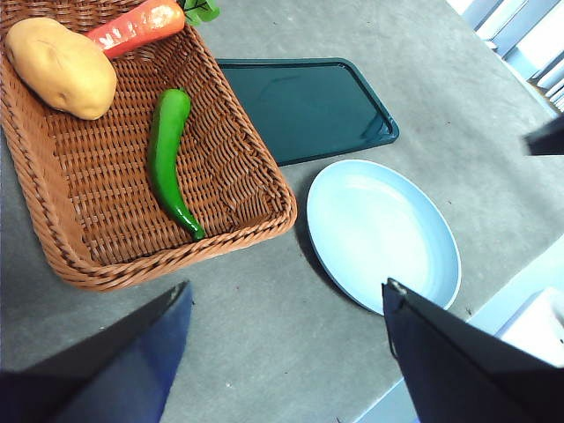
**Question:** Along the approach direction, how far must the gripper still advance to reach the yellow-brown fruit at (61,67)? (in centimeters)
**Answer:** 22.5 centimeters.

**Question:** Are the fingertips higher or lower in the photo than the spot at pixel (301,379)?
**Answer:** Higher.

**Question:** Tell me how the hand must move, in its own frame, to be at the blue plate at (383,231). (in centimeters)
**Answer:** Right by 11.1 centimeters / down by 11.4 centimeters / forward by 31.6 centimeters.

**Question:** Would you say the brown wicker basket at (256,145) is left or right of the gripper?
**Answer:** Left.

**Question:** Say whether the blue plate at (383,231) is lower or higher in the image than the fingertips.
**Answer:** Higher.

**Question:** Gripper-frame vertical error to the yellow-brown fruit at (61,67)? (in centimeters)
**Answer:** Up by 6.8 centimeters.

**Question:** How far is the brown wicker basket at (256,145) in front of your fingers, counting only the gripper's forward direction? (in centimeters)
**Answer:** 25.6 centimeters.

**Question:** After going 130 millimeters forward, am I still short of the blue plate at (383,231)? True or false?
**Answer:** True.

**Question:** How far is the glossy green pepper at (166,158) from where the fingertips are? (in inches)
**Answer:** 10.2 inches.

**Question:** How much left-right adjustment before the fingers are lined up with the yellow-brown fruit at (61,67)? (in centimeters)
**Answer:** Left by 18.1 centimeters.

